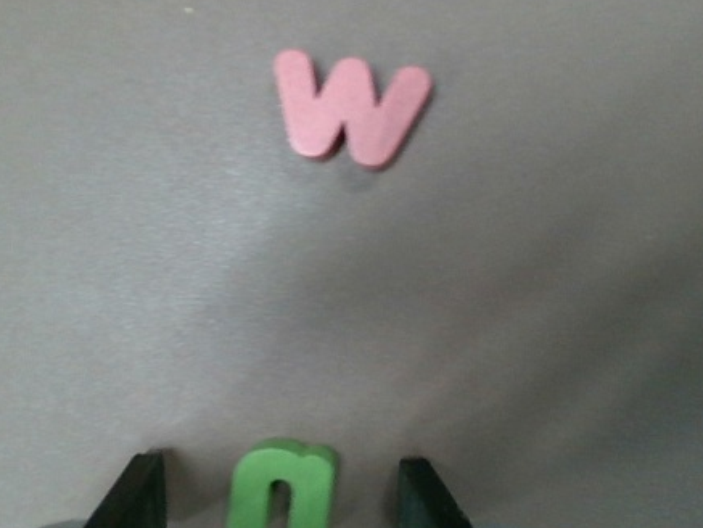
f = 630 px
Question: What's the distance between the point at (x=163, y=353) and the point at (x=642, y=316) in cm?
Answer: 11.5

Question: Report the depth value at the point at (x=642, y=316). In cm, please.
Answer: 14.9

Question: In three-dimensional space, how far apart are the point at (x=353, y=235) and the point at (x=388, y=371) in cm?
Answer: 3.4

Question: Less than 34 cm from the camera: is that where the point at (x=388, y=371) is?
Answer: Yep.

